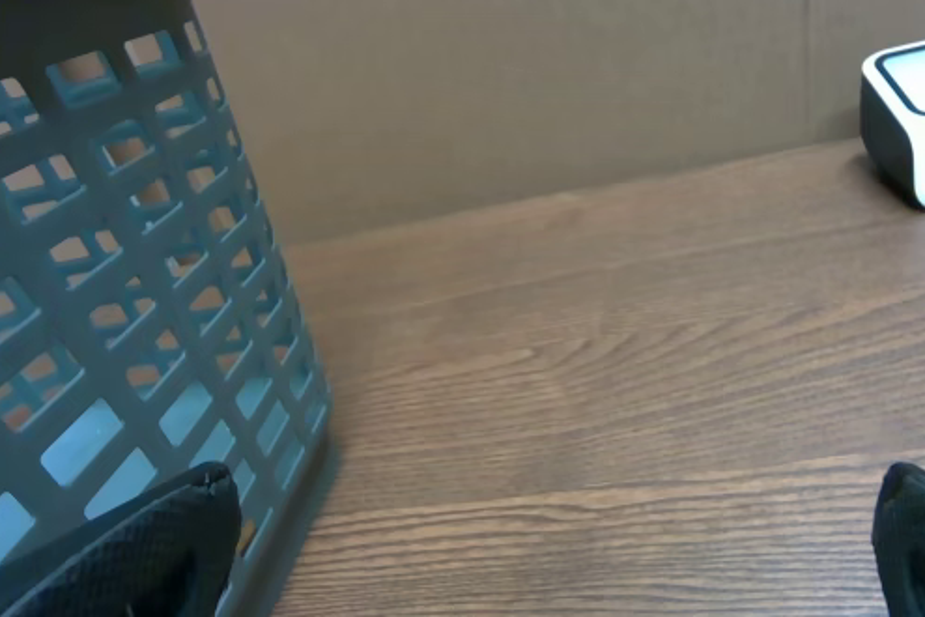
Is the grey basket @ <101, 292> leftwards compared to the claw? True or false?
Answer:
true
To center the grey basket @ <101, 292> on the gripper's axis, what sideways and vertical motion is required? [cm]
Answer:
15.1 cm to the left and 2.0 cm down.
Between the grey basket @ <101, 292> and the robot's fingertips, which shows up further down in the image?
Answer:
The robot's fingertips.
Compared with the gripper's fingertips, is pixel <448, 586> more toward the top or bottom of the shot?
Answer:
Bottom.
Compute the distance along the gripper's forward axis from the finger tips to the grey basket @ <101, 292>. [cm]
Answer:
About 11.0 cm.
